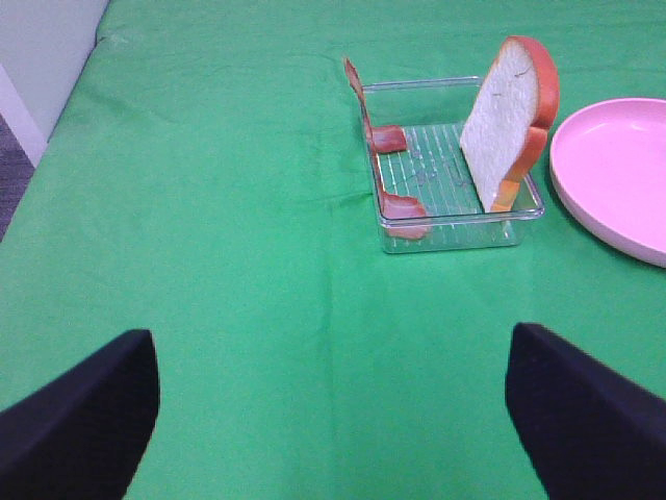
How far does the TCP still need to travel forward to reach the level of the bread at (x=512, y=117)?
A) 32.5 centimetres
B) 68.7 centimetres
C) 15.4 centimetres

A

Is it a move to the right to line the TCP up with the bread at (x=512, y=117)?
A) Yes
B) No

A

